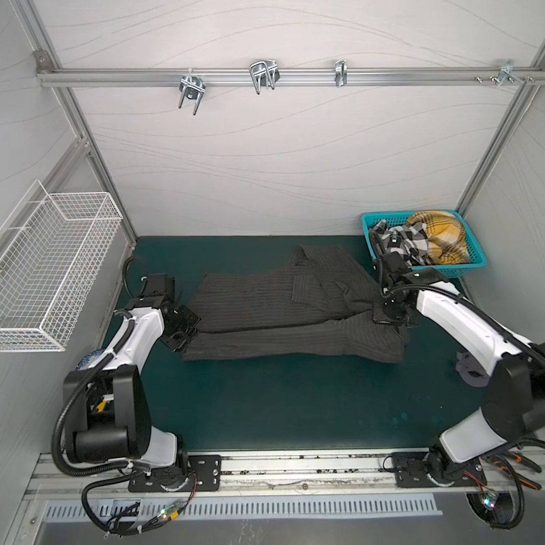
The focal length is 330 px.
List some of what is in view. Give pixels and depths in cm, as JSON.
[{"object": "yellow plaid shirt", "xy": [447, 244], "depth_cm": 110.1}]
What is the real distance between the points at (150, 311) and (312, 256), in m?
0.65
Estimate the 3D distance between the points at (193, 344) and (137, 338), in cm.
38.5
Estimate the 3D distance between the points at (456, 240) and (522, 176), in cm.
25.4
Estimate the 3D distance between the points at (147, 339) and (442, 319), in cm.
50.7
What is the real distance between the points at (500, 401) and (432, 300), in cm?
17.9
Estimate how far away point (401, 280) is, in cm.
64.5
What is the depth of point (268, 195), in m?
1.13
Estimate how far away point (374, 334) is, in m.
0.88
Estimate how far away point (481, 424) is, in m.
0.54
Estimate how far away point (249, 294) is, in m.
1.06
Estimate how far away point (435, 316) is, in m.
0.58
